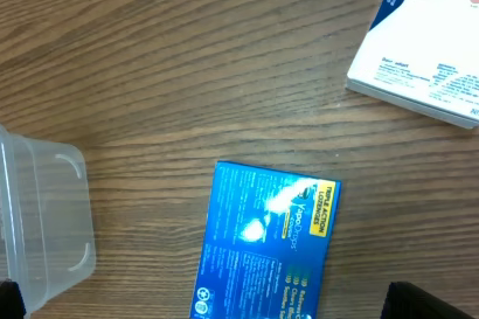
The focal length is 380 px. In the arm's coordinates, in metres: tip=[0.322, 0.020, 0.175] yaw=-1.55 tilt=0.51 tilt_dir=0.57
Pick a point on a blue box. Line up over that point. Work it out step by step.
Blue box: pixel (272, 207)
Going straight down, the gripper lands at: (267, 219)
Error right in the image ≈ 0.003 m
Error up in the image ≈ 0.008 m
Image right, in the arm's axes = (cos(yaw), sin(yaw)) = (cos(-1.55), sin(-1.55)) = (0.021, -1.000)
Image up, in the arm's axes = (-sin(yaw), cos(yaw)) = (1.000, 0.021)
Move = error right × image right + error up × image up = 0.003 × (0.021, -1.000) + 0.008 × (1.000, 0.021) = (0.008, -0.003) m
New position = tip + move = (0.322, 0.020) + (0.008, -0.003) = (0.330, 0.017) m
Length of the move = √(0.008² + (-0.003)²) = 0.009 m
Lined up before the move (within 0.02 m)? 0.009 < 0.02, so yes
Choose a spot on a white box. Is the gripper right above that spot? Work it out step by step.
White box: pixel (438, 61)
Going straight down, the gripper lands at: (267, 219)
Error right in the image ≈ 0.095 m
Error up in the image ≈ 0.092 m
Image right, in the arm's axes = (cos(yaw), sin(yaw)) = (cos(-1.55), sin(-1.55)) = (0.021, -1.000)
Image up, in the arm's axes = (-sin(yaw), cos(yaw)) = (1.000, 0.021)
Move = error right × image right + error up × image up = 0.095 × (0.021, -1.000) + 0.092 × (1.000, 0.021) = (0.094, -0.093) m
New position = tip + move = (0.322, 0.020) + (0.094, -0.093) = (0.416, -0.073) m
Length of the move = √(0.094² + (-0.093)²) = 0.132 m
Lined up (within 0.02 m)? 0.132 ≥ 0.02, so no
